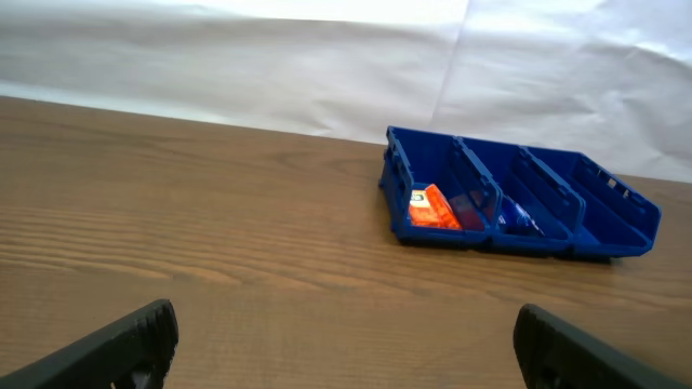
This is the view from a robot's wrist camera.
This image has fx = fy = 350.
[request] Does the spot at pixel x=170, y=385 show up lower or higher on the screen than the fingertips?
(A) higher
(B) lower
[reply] (B)
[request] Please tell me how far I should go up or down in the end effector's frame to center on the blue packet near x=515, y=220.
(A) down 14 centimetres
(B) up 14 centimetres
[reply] (A)
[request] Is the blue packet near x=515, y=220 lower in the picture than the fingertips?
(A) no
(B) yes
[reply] (A)
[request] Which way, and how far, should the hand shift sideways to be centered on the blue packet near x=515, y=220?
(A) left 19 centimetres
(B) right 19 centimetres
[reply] (B)
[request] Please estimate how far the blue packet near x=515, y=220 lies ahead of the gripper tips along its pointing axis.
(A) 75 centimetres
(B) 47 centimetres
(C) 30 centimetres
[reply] (C)
